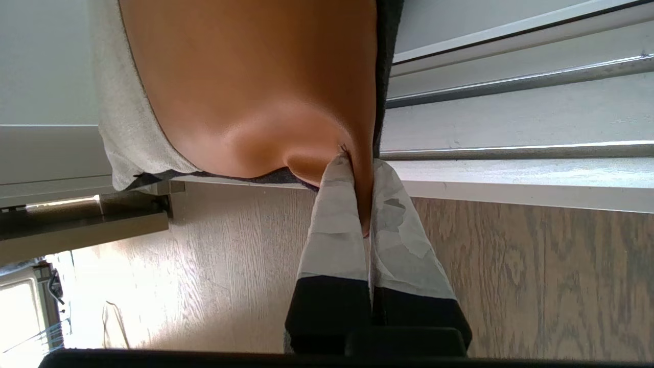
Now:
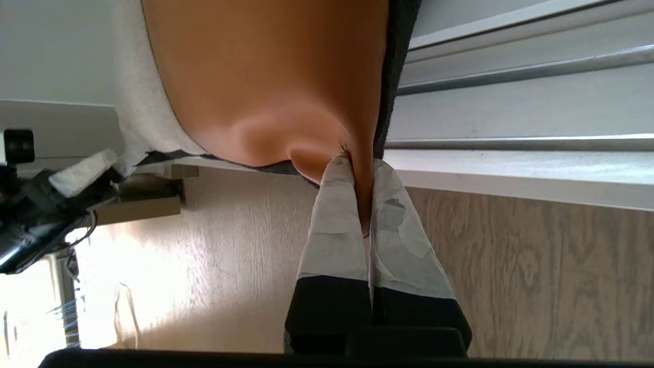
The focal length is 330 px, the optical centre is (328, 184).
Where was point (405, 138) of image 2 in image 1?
[391, 149]
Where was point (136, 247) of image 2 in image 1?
[123, 264]
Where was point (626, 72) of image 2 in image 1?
[592, 85]
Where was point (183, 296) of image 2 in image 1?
[176, 311]
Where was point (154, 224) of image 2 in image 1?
[142, 241]
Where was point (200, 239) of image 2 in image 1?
[190, 254]
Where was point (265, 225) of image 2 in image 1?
[256, 237]
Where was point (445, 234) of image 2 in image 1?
[434, 238]
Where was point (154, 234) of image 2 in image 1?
[142, 251]
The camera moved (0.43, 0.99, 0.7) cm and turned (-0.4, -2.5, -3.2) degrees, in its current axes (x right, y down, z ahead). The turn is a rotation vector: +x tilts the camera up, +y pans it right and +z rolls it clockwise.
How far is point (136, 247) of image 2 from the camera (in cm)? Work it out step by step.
Match in image 1: (123, 264)
Lens distortion: small
With the camera's turn undone = (123, 264) rotated by (0.4, 2.5, 3.2) degrees = (139, 249)
Shift in x = 139 - 136 = 3 px, too small to triangulate
Depth ~ 113.5 cm
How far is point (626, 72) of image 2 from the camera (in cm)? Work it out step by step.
Match in image 1: (592, 85)
Lens distortion: small
With the camera's turn undone = (592, 85) rotated by (0.4, 2.5, 3.2) degrees = (623, 95)
Shift in y = 95 - 72 = 23 px
Pixels from centre = 95 - 184 = -89 px
Depth = (focal length * move down - pixels from centre * move ahead) / shift = (330 * 0.99 - (-89) * 0.7) / 23 = (326.7 - (-62.3)) / 23 = 389 / 23 = 16.9 cm
